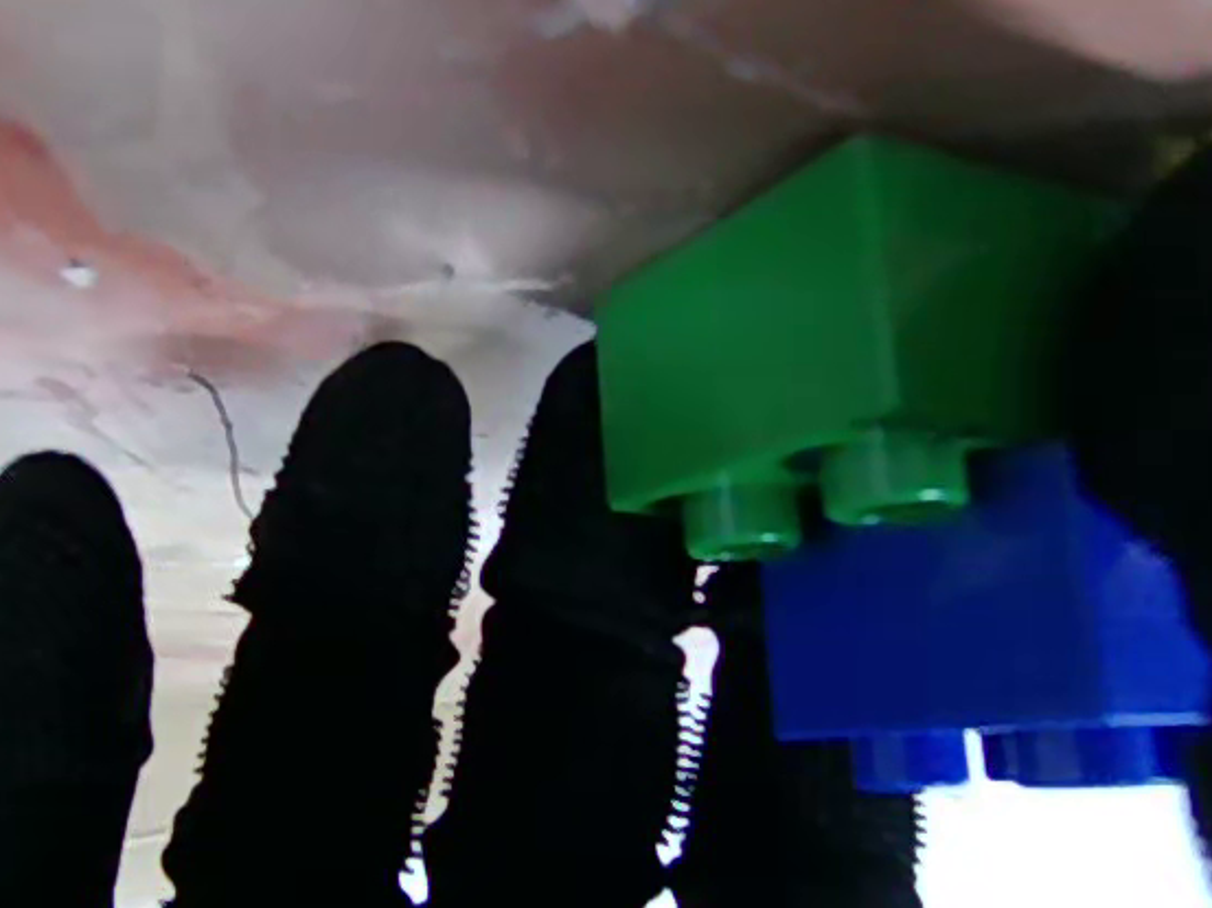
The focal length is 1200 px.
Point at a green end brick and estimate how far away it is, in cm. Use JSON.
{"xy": [822, 345], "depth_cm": 7.8}
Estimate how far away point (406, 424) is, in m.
0.099
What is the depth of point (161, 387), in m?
0.123
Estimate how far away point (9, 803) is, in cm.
9.8
